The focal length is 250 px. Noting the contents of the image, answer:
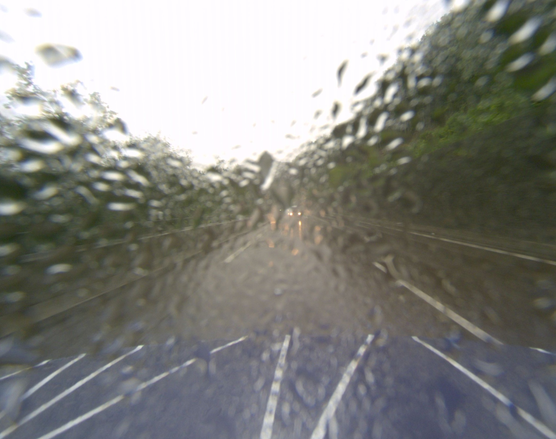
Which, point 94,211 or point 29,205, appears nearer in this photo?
point 29,205

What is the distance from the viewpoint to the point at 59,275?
4.41 meters

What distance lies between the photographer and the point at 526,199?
316 inches

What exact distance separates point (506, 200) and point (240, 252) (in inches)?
402

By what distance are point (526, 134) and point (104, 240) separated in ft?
53.3

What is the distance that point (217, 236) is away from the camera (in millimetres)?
12240

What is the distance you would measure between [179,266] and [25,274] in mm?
3279

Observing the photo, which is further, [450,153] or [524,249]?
[450,153]

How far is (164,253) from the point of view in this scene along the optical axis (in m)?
7.59

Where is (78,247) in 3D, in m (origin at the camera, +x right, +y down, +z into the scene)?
(-6.91, 0.94, 8.94)

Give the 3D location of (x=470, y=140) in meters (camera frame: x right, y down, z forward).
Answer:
(9.59, -3.92, 11.67)

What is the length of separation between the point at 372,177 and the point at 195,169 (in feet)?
106

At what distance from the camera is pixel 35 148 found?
9039mm

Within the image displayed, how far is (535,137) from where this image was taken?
8.20m

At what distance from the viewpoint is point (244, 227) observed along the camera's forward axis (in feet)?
59.1

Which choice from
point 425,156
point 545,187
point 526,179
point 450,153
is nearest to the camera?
point 545,187

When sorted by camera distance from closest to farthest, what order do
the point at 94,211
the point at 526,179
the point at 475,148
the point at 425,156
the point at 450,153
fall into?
the point at 526,179
the point at 94,211
the point at 475,148
the point at 450,153
the point at 425,156

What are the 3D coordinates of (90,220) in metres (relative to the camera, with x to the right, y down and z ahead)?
(-7.35, 0.02, 10.03)

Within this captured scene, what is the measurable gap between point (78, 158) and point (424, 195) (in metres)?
17.8

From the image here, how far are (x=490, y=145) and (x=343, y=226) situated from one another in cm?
899

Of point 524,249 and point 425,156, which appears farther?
point 425,156

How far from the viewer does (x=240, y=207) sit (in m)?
35.9

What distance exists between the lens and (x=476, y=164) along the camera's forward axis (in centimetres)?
1079
